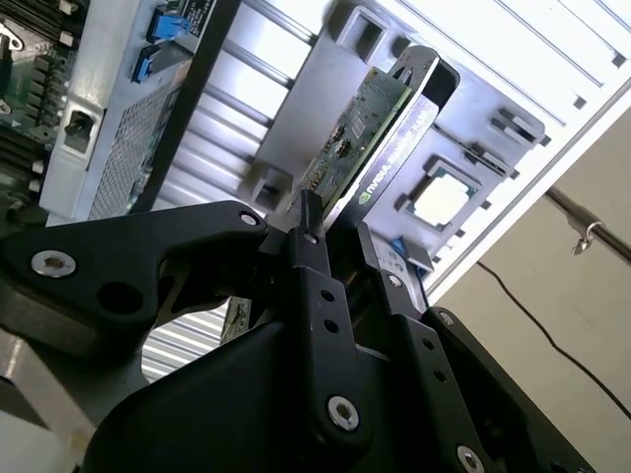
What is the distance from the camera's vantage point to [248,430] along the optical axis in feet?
0.198

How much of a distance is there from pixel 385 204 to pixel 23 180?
1.113ft

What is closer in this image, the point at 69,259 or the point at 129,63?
the point at 69,259

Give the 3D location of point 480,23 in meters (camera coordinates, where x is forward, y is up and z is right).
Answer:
(0.310, 0.171, 0.133)

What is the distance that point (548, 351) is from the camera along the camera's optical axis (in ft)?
5.604

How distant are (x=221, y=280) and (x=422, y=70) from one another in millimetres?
91

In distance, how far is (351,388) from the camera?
6.8 centimetres

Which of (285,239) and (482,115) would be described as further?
(482,115)

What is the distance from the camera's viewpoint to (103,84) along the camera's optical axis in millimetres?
170

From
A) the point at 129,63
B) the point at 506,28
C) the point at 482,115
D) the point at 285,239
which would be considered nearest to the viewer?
the point at 285,239

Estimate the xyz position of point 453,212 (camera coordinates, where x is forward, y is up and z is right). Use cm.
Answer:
(37.7, 2.3, 13.4)

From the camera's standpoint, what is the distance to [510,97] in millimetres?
340

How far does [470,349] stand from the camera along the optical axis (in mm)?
101

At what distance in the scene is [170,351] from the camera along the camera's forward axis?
505 millimetres

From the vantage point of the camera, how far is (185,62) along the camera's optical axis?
0.932ft

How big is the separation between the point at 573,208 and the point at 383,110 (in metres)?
0.536

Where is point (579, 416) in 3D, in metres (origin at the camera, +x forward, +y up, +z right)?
(1.969, -0.923, 1.351)

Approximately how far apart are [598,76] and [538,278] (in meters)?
1.344

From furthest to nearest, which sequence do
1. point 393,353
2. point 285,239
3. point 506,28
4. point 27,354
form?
point 506,28 > point 285,239 > point 393,353 > point 27,354

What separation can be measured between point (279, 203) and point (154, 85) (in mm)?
147

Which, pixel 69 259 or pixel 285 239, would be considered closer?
pixel 69 259

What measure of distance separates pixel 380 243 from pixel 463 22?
204mm

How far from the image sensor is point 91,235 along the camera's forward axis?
75 mm
